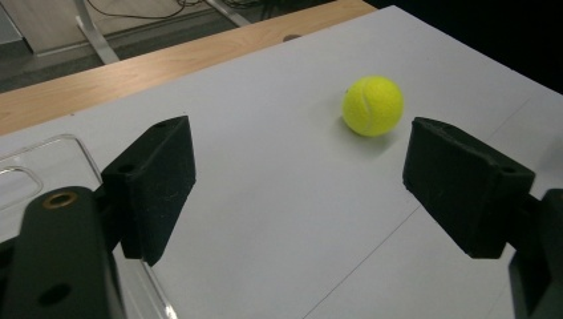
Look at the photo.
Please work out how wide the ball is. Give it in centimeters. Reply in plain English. Best guess: 6.3 cm.
